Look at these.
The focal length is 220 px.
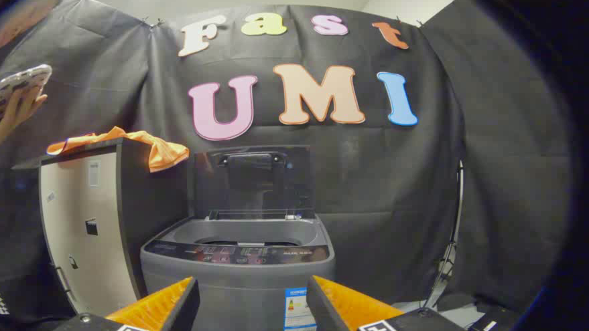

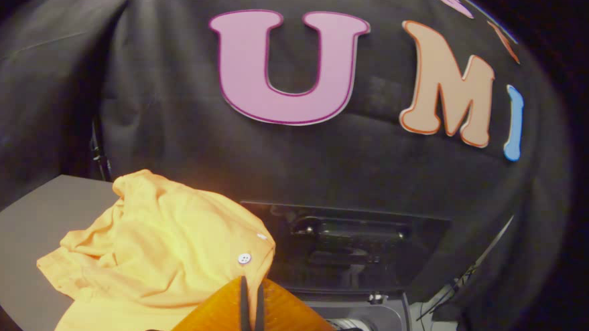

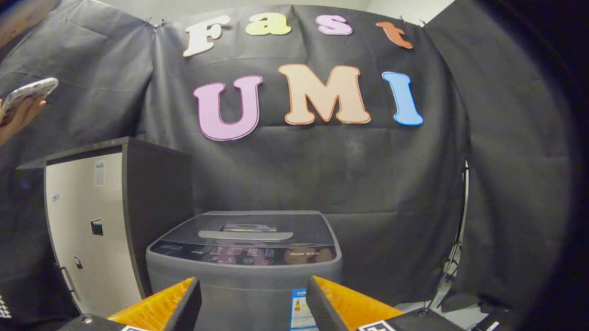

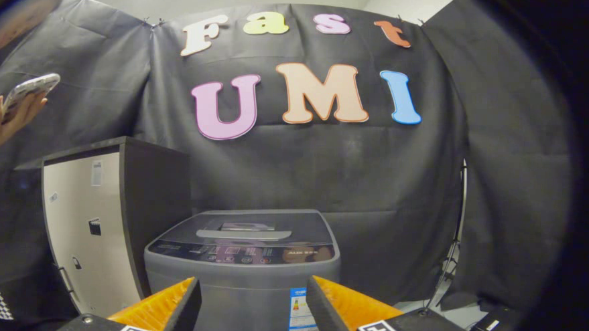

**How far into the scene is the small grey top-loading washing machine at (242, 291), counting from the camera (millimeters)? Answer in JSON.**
{"value_mm": 250}

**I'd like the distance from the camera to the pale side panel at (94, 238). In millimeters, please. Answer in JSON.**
{"value_mm": 258}

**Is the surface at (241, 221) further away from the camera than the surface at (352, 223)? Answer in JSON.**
{"value": false}

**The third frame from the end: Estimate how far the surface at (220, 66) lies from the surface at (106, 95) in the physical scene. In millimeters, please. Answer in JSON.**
{"value_mm": 268}

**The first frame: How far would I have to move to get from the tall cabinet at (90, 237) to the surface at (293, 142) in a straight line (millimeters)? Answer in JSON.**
{"value_mm": 704}

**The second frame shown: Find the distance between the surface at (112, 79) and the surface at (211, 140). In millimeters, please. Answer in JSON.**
{"value_mm": 291}

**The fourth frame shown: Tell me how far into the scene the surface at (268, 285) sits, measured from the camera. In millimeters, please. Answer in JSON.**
{"value_mm": 255}

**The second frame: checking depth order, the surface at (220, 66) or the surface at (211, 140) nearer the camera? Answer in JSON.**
{"value": "surface at (220, 66)"}

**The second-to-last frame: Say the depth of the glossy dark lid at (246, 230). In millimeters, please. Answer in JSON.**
{"value_mm": 449}

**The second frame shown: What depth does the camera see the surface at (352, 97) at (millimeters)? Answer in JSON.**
{"value_mm": 391}

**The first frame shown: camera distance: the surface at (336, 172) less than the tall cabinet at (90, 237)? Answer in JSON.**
{"value": false}

